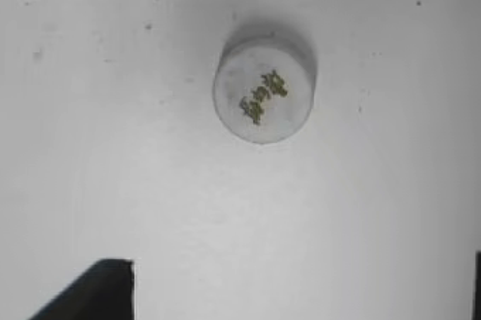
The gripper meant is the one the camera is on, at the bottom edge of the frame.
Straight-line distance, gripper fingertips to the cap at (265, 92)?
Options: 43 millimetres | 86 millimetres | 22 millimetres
86 millimetres
